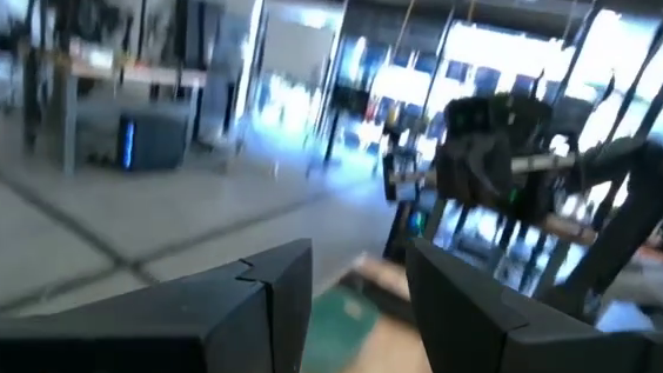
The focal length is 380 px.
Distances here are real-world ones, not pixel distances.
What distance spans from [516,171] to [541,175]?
27 mm

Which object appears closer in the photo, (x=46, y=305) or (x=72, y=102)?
(x=46, y=305)

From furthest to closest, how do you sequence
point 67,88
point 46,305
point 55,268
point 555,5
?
point 555,5
point 67,88
point 55,268
point 46,305

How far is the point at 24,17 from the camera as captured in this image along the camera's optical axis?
138.21 inches

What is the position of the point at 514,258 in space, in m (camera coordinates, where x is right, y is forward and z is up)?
(1.380, 2.885, -0.543)

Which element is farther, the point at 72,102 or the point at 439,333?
the point at 72,102

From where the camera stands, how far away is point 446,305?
0.257 feet

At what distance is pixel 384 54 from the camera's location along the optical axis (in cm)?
441.0

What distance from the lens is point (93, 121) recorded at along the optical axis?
3331 millimetres

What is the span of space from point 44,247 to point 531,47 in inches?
173.38

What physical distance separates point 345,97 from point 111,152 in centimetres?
263.8

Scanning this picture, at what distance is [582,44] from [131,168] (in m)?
4.208

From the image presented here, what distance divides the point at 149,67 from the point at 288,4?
2.041 m

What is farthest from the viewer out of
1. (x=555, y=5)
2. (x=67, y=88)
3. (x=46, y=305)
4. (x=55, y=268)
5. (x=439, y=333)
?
(x=555, y=5)

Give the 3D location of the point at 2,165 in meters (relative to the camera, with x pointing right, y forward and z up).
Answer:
(-2.514, 2.840, 0.161)

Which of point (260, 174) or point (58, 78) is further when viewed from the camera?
point (260, 174)

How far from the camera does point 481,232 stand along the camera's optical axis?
10.352 feet

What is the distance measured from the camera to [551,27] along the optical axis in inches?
149.93

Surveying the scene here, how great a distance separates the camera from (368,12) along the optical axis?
14.398 feet

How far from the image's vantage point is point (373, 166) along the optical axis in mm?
5037

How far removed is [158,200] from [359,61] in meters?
2.808

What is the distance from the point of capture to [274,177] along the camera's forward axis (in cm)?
408.0

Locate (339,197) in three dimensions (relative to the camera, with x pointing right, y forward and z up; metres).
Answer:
(0.077, 3.935, -0.111)
